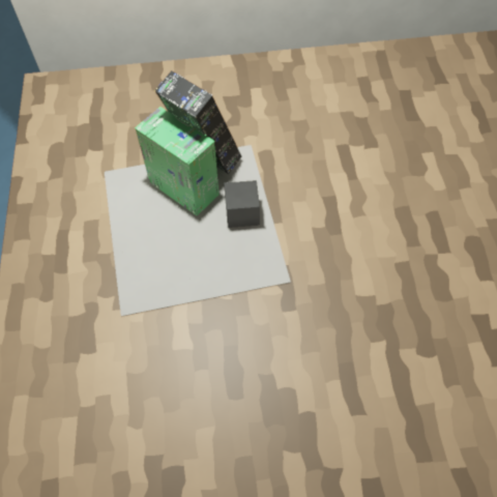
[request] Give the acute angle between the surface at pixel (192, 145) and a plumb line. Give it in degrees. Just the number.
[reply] 90
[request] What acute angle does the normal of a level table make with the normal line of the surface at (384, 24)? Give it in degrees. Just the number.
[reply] 90
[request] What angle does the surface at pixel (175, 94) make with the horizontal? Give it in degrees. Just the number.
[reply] 18
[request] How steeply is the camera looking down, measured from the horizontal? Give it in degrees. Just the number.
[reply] 59
